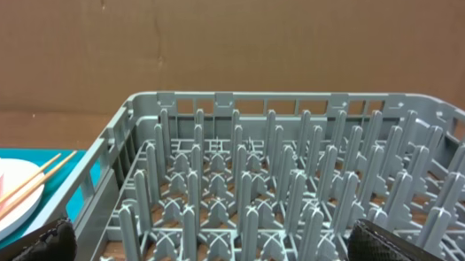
fingertip-to-dish rack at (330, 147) lateral offset: 0.141m to the right
remaining TCP advance to the round pale pink plate at (17, 169): 0.264m
TCP lateral offset to the round pale pink plate at (17, 169): 0.272m to the left
fingertips to the dish rack along approach axis: 0.230m
